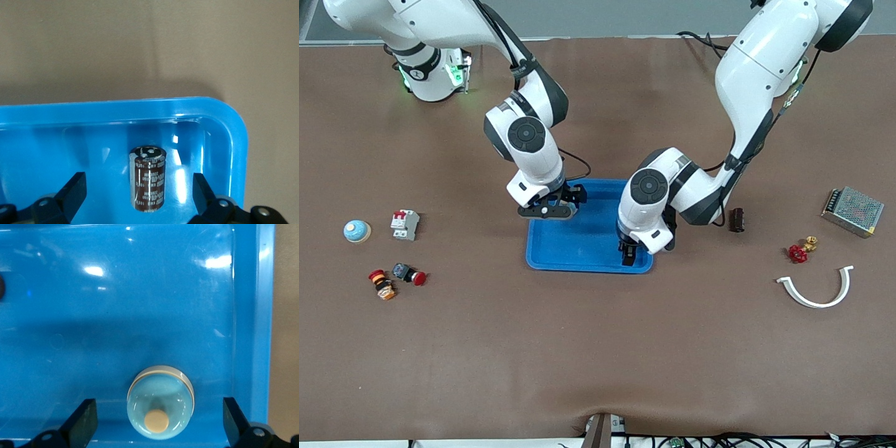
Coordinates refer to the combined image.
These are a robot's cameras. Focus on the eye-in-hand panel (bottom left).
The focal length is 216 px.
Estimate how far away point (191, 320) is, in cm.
20.1
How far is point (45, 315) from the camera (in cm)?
20.8
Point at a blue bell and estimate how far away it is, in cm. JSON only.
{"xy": [161, 401], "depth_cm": 17.8}
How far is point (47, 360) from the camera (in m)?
0.215
